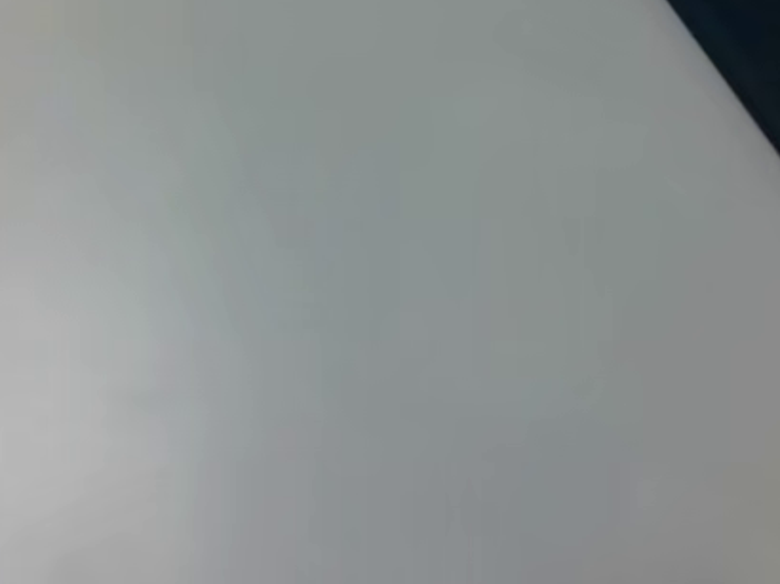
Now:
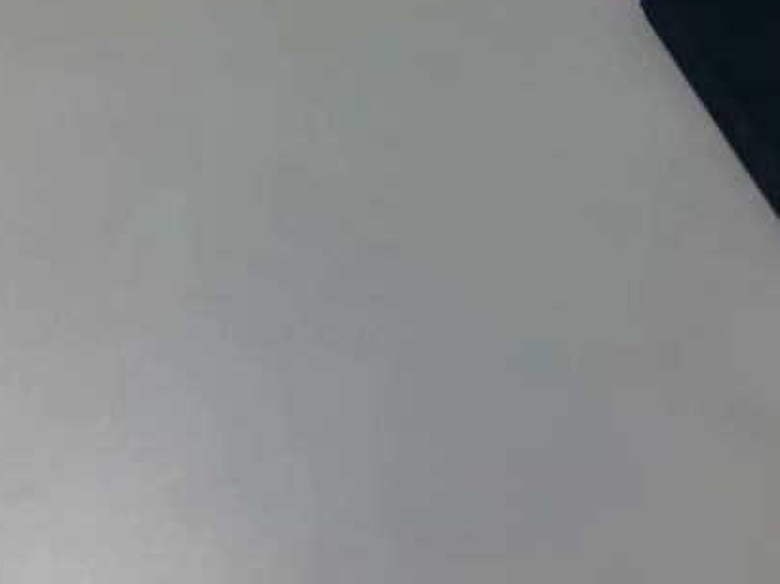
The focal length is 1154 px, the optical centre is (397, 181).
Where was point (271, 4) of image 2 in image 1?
out of view
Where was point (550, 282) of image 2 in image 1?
[468, 136]
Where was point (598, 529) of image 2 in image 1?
[538, 379]
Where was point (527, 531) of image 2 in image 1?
[472, 391]
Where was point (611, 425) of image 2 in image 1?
[542, 275]
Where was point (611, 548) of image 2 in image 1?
[553, 396]
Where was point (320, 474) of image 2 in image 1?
[263, 363]
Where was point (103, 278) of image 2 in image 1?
[5, 189]
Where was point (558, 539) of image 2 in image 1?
[501, 394]
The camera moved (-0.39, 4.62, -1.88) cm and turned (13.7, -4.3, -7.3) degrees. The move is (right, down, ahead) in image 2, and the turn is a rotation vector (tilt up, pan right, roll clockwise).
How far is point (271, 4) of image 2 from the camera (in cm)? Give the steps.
Same point in image 1: out of view, so can't triangulate
Depth by eye ~ 46.3 cm
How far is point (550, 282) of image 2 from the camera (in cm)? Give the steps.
Same point in image 1: (468, 136)
Lens distortion: small
With the camera's turn undone = (468, 136) rotated by (-13.7, 4.3, 7.3) degrees = (545, 431)
Shift in y = 431 - 282 = 149 px
Pixels from centre = 431 - 181 = 250 px
Depth = (focal length * move down - pixels from centre * move ahead) / shift = (1154 * 4.62 - 250 * (-1.88)) / 149 = (5331.48 - (-470)) / 149 = 5801.48 / 149 = 38.9 cm
